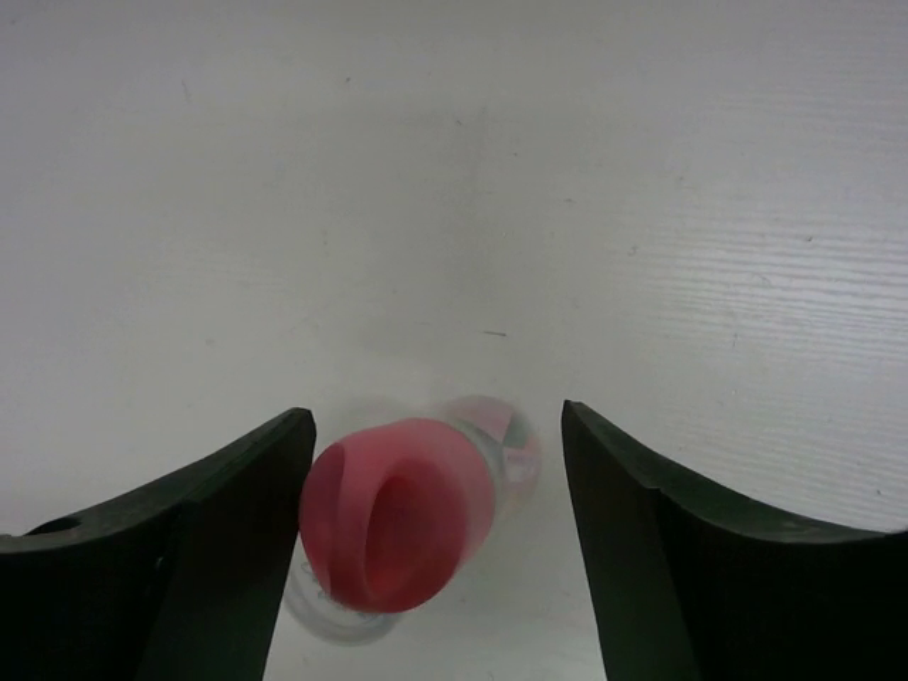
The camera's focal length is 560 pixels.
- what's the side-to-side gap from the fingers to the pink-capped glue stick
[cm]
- Just about 0.7 cm left.
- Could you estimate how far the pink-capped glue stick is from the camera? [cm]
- I'd estimate 12.6 cm.
